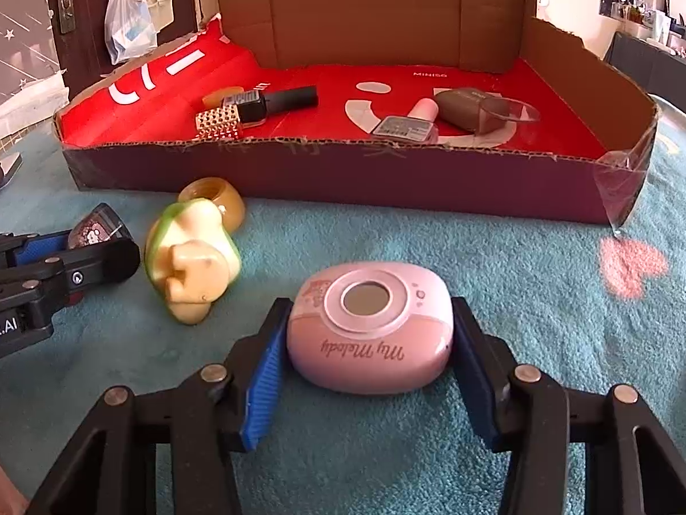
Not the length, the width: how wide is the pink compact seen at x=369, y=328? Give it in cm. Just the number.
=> 4.8
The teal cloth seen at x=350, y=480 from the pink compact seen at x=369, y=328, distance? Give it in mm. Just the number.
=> 45
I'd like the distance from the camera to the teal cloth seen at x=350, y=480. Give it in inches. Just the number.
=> 3.0
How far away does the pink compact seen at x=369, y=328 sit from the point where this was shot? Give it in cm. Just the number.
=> 9.1
